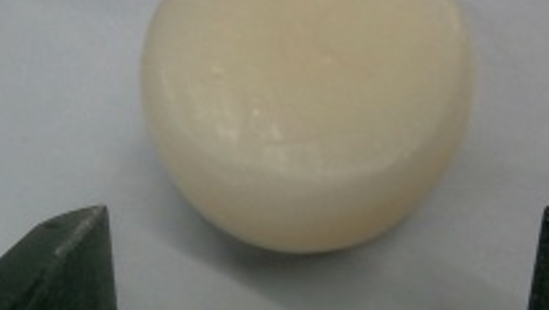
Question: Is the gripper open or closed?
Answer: It is open.

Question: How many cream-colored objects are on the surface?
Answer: There is one cream-colored object.

Question: Please tell me whether the spot at pixel (49,13) or the spot at pixel (468,148) is farther from the camera.
Answer: the spot at pixel (49,13)

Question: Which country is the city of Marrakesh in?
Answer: Morocco

Question: The spot at pixel (217,270) and the spot at pixel (336,57): which is further from the camera?
Answer: the spot at pixel (217,270)

Question: What's the depth to the round cream soap seen at (308,82)?
Answer: 3.9 in

Question: Looking at this photo, what's the depth of the spot at pixel (308,41)?
Answer: 4.0 in

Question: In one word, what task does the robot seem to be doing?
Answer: Grasping

